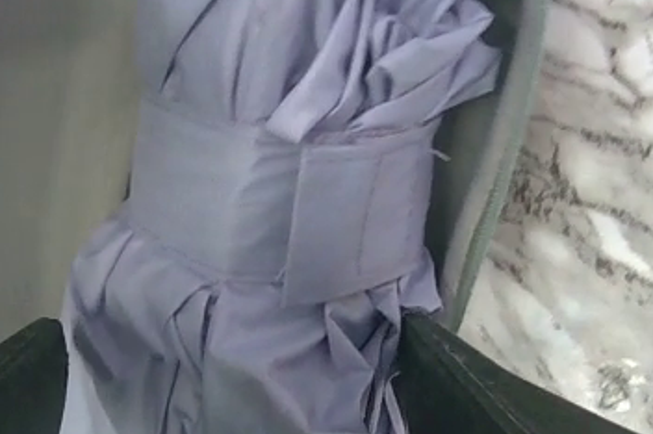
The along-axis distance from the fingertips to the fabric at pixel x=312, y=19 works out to 18 mm.
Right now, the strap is 37 mm from the gripper tips.
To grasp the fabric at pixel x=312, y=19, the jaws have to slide right.
